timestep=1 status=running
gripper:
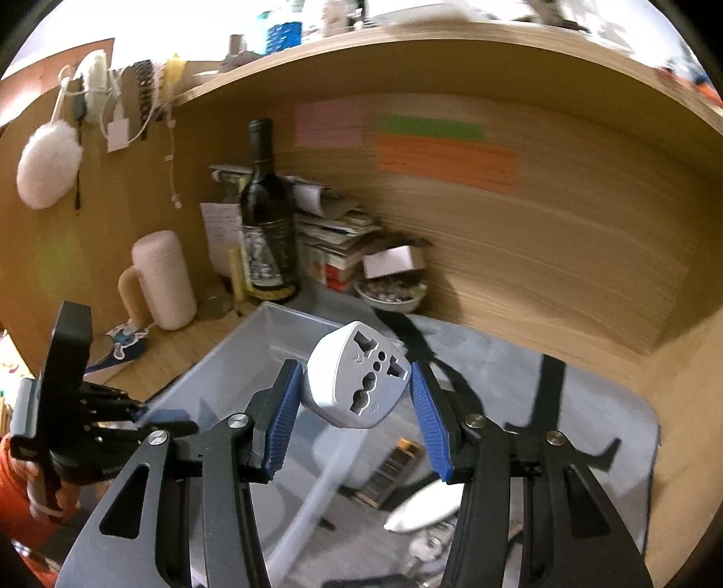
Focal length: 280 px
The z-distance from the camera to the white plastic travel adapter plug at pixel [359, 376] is 10 centimeters.
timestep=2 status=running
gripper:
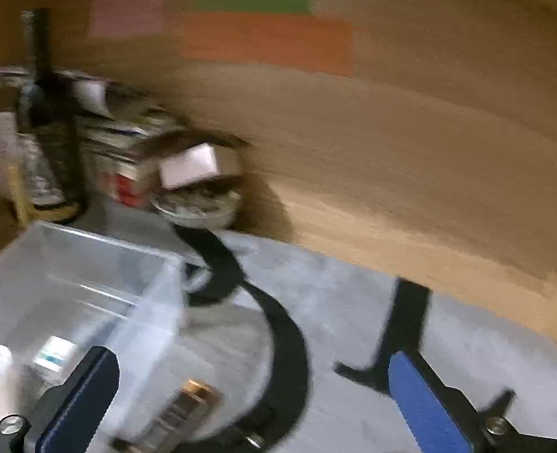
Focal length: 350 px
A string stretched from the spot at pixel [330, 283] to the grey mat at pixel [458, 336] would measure 15 centimeters.
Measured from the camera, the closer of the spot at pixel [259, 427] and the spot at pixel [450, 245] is the spot at pixel [259, 427].
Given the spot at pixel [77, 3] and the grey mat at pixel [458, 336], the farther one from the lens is the spot at pixel [77, 3].
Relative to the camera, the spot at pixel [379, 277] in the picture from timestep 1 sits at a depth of 41 centimeters.
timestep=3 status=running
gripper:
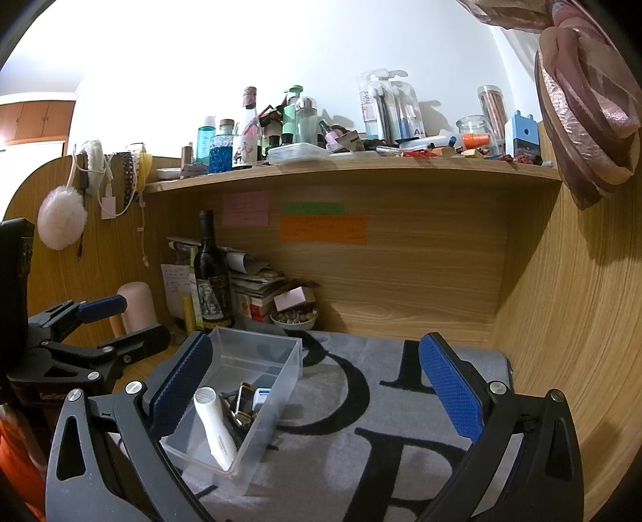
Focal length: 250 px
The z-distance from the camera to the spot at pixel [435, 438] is 24 centimeters.
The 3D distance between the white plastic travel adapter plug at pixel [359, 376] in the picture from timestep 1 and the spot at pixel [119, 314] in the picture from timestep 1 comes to 46 centimeters.
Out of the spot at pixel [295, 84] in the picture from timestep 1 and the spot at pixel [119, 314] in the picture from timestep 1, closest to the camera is the spot at pixel [295, 84] in the picture from timestep 1.
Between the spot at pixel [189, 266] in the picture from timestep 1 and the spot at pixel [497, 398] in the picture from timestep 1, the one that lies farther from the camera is the spot at pixel [189, 266] in the picture from timestep 1.
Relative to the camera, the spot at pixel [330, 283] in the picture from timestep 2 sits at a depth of 36 centimeters.
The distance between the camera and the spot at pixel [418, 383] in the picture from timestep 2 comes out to 9 centimeters.
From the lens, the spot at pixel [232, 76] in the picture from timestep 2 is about 39 centimeters away.
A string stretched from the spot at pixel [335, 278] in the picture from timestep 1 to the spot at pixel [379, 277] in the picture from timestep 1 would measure 7 centimeters.
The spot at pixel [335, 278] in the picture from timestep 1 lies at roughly 41 centimeters from the camera.
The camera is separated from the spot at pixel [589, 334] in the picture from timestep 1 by 32 centimeters.
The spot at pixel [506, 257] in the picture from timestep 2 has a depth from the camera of 36 centimeters.
